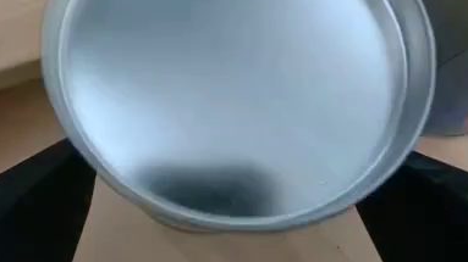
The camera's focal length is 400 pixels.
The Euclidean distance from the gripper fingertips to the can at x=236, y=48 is 3.7 cm.
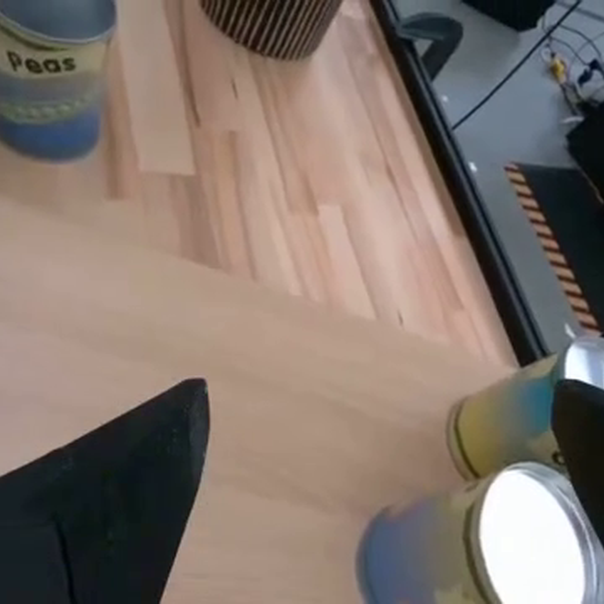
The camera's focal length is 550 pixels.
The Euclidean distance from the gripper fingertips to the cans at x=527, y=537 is 14.9 cm.
